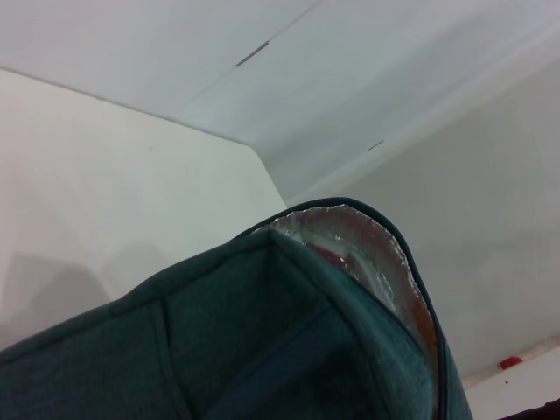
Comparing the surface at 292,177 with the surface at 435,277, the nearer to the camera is the surface at 292,177.
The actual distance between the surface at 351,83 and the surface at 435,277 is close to 803 millimetres.
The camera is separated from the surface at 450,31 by 771 millimetres.
